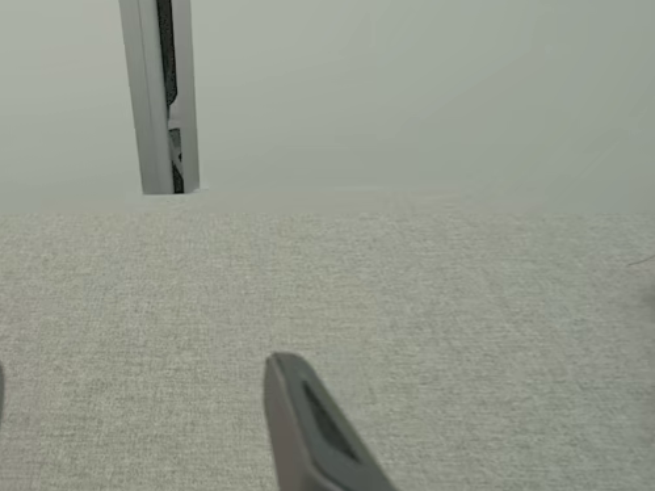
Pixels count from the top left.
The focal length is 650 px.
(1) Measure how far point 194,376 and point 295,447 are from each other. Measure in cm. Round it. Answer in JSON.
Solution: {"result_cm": 17}
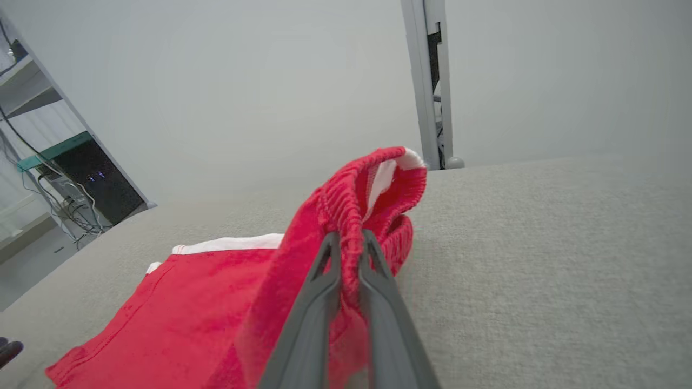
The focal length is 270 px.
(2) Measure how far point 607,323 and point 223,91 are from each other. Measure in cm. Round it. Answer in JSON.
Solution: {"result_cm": 74}
